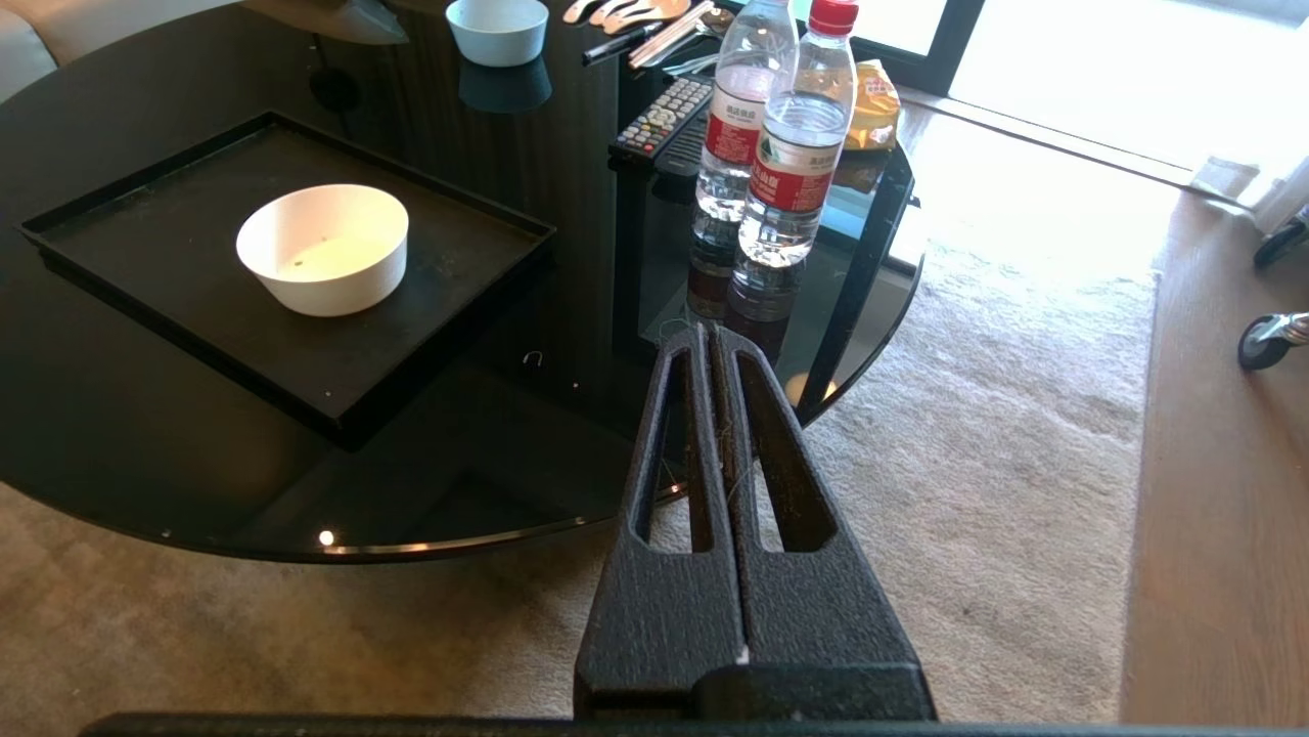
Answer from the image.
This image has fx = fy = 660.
Check whether the dish measures more than 50 mm from side to side. Answer in JSON.
=> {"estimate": true}
